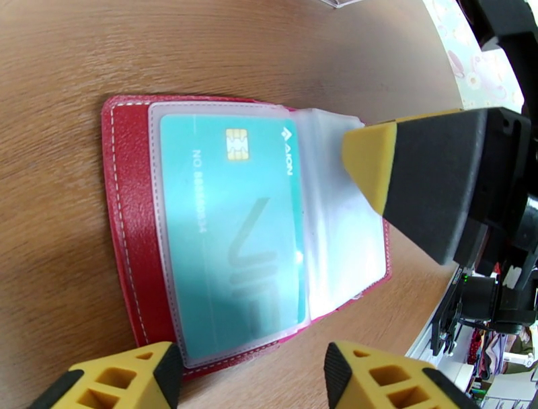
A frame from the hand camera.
[request] From the camera's viewpoint, on which side of the wallet near [128, 222] is the teal card near [228, 235] located: right or left?
[reply] right
[request] Starting your eye at the teal card near [228, 235] in the image and moving it to the wallet near [128, 222], does your gaze move right or left?
[reply] left
